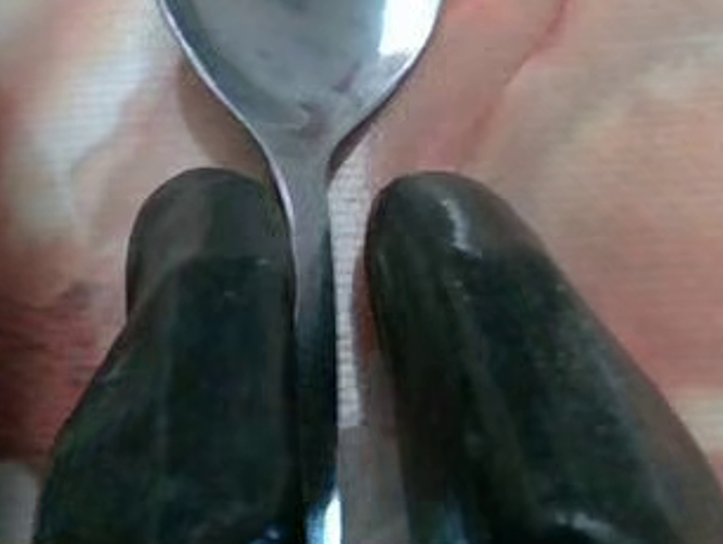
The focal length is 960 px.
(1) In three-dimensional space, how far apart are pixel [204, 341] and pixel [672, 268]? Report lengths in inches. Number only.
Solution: 2.5
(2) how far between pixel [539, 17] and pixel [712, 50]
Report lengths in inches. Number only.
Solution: 0.8
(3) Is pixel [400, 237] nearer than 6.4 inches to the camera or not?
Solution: Yes
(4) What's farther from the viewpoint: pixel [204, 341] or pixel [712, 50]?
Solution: pixel [712, 50]
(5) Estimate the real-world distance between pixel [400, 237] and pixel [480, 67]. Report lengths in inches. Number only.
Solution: 1.5
